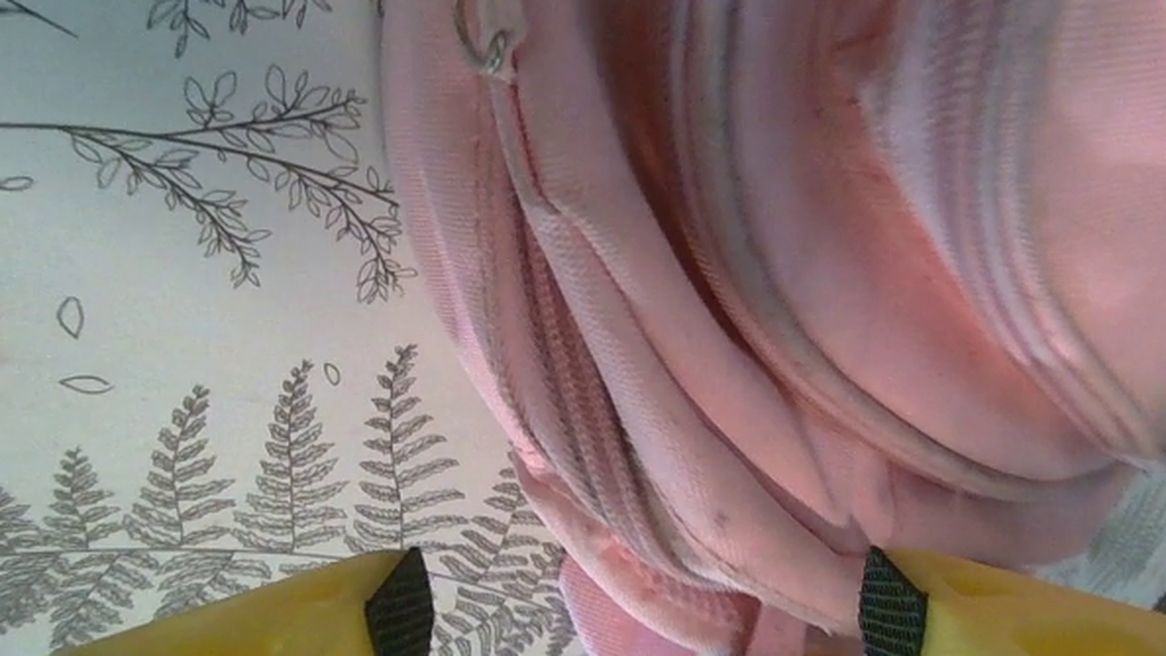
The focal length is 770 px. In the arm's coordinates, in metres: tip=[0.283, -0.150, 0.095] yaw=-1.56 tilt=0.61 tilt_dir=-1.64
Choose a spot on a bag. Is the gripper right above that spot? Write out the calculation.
Bag: pixel (821, 154)
Spot straight below the gripper: (546, 469)
Error right in the picture ≈ 0.043 m
Error up in the picture ≈ 0.042 m
Picture right, in the arm's axes = (cos(yaw), sin(yaw)) = (cos(-1.56), sin(-1.56)) = (0.011, -1.000)
Picture up, in the arm's axes = (-sin(yaw), cos(yaw)) = (1.000, 0.011)
Move = error right × picture right + error up × picture up = 0.043 × (0.011, -1.000) + 0.042 × (1.000, 0.011) = (0.042, -0.043) m
Goal = tip + move = (0.283, -0.150) + (0.042, -0.043) = (0.325, -0.193) m
Distance to move = √(0.042² + (-0.043)²) = 0.060 m
Lined up (within 0.02 m)? 0.060 ≥ 0.02, so no
